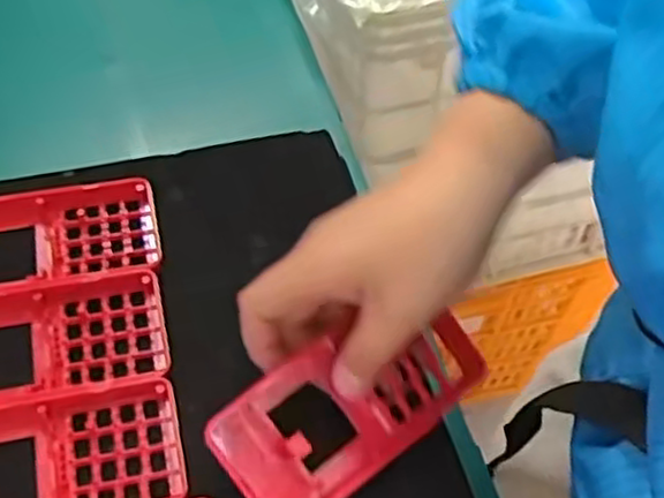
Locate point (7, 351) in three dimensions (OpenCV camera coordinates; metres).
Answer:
(-0.163, 0.051, 0.389)

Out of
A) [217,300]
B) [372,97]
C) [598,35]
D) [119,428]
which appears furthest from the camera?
[372,97]

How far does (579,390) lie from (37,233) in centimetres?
29.4

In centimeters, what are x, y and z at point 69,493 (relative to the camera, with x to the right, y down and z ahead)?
(-11.7, 10.9, 34.6)

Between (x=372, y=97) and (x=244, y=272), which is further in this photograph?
(x=372, y=97)

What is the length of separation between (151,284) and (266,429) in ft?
0.344

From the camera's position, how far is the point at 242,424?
350 millimetres

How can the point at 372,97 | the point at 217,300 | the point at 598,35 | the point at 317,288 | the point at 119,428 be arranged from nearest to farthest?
the point at 598,35 → the point at 317,288 → the point at 119,428 → the point at 217,300 → the point at 372,97

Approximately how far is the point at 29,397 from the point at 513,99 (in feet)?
0.838

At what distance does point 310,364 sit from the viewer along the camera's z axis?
1.172 ft

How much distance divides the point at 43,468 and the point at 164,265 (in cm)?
11.9

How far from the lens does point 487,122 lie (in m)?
0.315

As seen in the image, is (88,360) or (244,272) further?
(244,272)

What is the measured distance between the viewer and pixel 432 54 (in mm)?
601

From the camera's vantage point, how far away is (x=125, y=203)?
0.442 metres

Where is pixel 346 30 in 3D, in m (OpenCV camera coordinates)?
(0.011, -0.161, 0.583)

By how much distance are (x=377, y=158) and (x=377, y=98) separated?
6.3cm

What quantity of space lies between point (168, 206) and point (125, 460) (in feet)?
0.486

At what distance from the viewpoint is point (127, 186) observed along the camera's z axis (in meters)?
0.439

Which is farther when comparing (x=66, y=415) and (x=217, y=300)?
(x=217, y=300)

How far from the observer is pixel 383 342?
0.334 m

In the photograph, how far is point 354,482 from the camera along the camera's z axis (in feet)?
1.154

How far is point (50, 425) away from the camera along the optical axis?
0.366 metres
